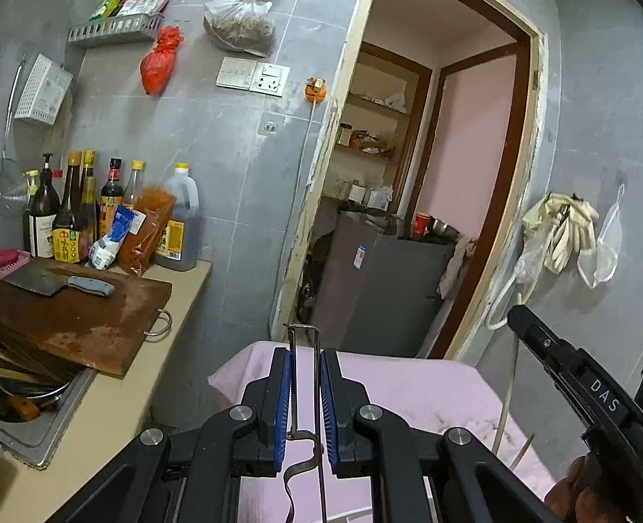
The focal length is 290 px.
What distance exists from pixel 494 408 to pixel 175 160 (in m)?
0.913

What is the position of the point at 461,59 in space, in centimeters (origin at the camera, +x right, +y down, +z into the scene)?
(94.4, -135.6, 142.8)

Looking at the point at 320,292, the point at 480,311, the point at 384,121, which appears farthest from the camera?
the point at 384,121

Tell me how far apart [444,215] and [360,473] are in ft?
5.575

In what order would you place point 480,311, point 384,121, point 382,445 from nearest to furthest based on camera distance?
point 382,445
point 480,311
point 384,121

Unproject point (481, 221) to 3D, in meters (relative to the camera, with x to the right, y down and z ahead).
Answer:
(0.776, -0.201, 1.253)

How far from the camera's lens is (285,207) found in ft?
2.430

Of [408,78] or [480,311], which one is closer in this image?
[480,311]

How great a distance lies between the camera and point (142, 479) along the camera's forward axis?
42mm

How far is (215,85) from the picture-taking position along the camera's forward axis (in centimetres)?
59.5

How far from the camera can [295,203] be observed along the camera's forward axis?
2.443 feet

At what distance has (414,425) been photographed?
380 mm

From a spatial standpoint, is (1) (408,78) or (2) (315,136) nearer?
(2) (315,136)

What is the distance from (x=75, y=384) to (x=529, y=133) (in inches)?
53.31

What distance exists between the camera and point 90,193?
20.62 inches

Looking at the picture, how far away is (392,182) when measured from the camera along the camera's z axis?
2029 mm

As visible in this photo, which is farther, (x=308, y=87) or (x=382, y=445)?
(x=308, y=87)

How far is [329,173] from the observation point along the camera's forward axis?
6.749 feet

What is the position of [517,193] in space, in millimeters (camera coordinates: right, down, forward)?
(706, -255, 856)

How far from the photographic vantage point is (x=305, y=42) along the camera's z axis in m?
0.596

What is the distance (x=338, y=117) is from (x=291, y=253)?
15.35 inches

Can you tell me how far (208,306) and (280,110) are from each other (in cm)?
57.0

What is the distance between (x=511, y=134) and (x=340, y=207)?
1254mm
